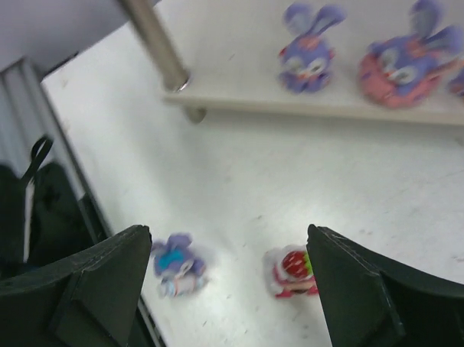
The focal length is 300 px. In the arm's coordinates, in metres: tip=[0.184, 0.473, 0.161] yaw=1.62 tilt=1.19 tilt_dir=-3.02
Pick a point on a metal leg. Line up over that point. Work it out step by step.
Metal leg: pixel (141, 13)
Going straight down, the gripper lands at: (254, 249)
Offset right in the image ≈ -0.063 m
Offset up in the image ≈ 0.150 m
Image right, in the arm's axes = (cos(yaw), sin(yaw)) = (cos(1.62), sin(1.62)) = (-0.049, 0.999)
Image up, in the arm's axes = (-sin(yaw), cos(yaw)) = (-0.999, -0.049)
Move = offset right × image right + offset up × image up = -0.063 × (-0.049, 0.999) + 0.150 × (-0.999, -0.049) = (-0.147, -0.070) m
New position = tip + move = (0.184, 0.473) + (-0.147, -0.070) = (0.037, 0.403) m
Length of the move = √((-0.147)² + (-0.070)²) = 0.163 m
Lined up before the move (within 0.02 m)? 0.163 ≥ 0.02, so no
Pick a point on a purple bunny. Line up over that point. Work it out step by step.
Purple bunny: pixel (307, 56)
Going straight down, the gripper lands at: (254, 249)
Offset right in the image ≈ 0.052 m
Offset up in the image ≈ 0.128 m
Image right, in the arm's axes = (cos(yaw), sin(yaw)) = (cos(1.62), sin(1.62)) = (-0.049, 0.999)
Image up, in the arm's axes = (-sin(yaw), cos(yaw)) = (-0.999, -0.049)
Move = offset right × image right + offset up × image up = 0.052 × (-0.049, 0.999) + 0.128 × (-0.999, -0.049) = (-0.130, 0.046) m
New position = tip + move = (0.184, 0.473) + (-0.130, 0.046) = (0.054, 0.519) m
Length of the move = √((-0.130)² + 0.046²) = 0.138 m
Lined up before the move (within 0.02 m)? 0.138 ≥ 0.02, so no
